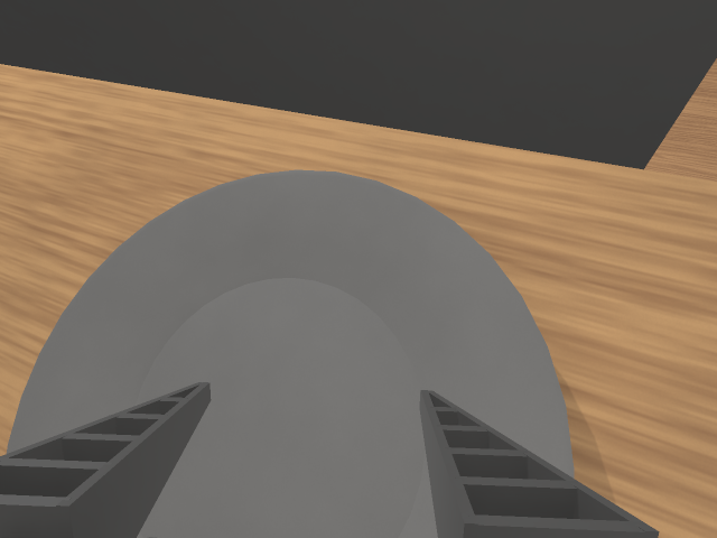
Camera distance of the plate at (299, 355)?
Approximately 22 cm.
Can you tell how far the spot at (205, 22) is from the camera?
75 cm.
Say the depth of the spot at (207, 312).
It's roughly 24 cm from the lens.
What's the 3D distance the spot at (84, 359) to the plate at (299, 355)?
Roughly 12 cm.
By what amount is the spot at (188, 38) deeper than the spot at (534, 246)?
Depth difference is 60 cm.
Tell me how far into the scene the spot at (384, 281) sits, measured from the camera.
21 cm from the camera.
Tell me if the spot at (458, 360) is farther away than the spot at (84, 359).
No.
